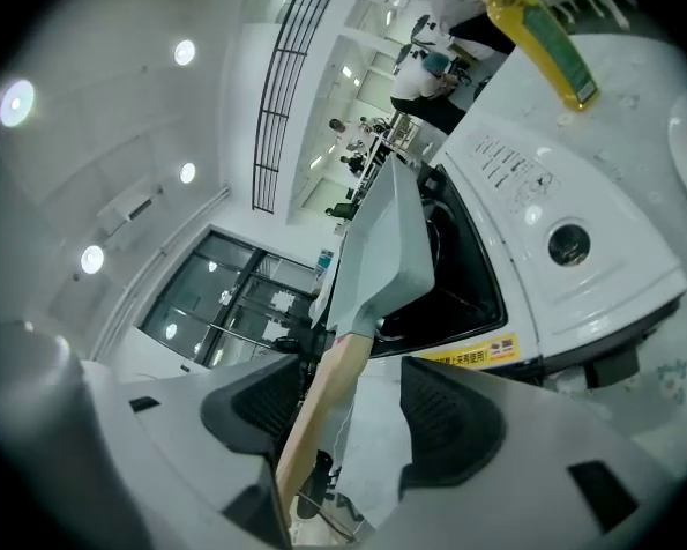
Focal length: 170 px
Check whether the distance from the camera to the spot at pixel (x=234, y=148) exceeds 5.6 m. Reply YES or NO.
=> NO
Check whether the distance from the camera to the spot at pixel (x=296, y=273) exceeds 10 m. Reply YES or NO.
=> NO
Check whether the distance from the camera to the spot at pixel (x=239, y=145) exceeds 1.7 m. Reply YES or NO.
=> YES
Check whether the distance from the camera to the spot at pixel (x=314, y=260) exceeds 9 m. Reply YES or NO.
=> NO
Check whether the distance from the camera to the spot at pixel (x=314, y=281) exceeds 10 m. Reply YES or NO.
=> NO
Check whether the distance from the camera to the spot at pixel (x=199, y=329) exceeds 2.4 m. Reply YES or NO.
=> YES
